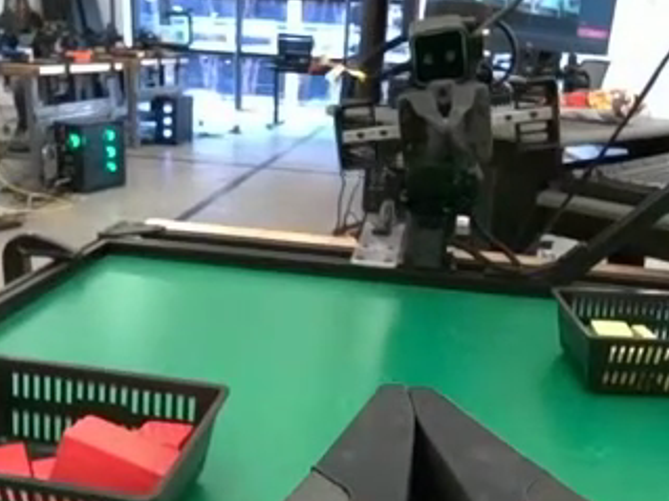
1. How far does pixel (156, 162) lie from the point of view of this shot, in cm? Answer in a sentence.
The camera is 557 centimeters from pixel (156, 162).
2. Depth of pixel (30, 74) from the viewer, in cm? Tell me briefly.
Close to 449 centimeters.
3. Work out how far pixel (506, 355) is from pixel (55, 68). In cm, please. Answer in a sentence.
The distance is about 461 centimeters.
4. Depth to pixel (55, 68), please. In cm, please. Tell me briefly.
Depth: 455 centimeters.
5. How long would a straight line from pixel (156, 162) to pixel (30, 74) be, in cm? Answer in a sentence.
I get 127 centimeters.
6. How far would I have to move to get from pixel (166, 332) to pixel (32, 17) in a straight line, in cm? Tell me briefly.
Estimated: 461 centimeters.
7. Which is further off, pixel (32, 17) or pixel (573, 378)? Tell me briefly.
pixel (32, 17)
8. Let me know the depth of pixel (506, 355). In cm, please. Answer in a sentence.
The depth is 58 centimeters.
